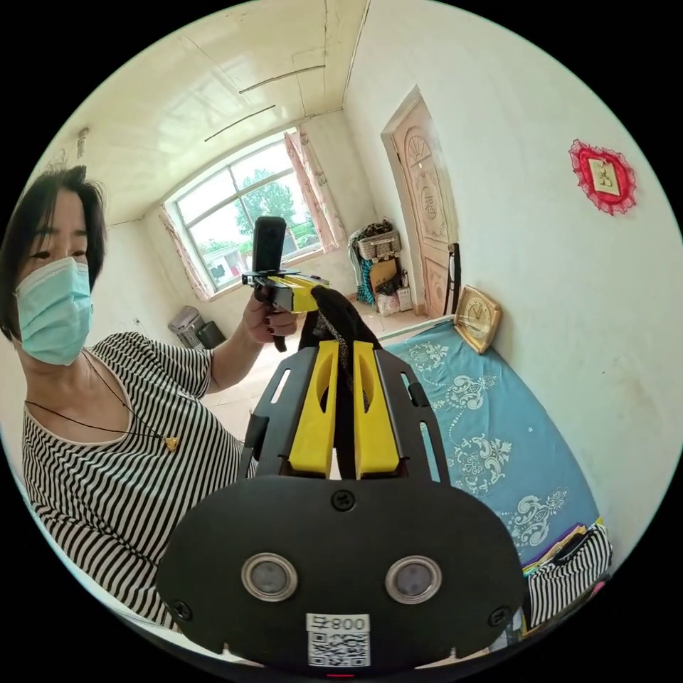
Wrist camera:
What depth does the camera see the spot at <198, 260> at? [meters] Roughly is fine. 2.94 m
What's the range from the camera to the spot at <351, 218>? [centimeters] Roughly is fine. 268 cm
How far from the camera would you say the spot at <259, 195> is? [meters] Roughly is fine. 2.47 m
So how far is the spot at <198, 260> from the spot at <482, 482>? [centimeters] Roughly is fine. 450 cm
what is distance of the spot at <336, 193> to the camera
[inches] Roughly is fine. 96 in
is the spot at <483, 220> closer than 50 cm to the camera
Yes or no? no
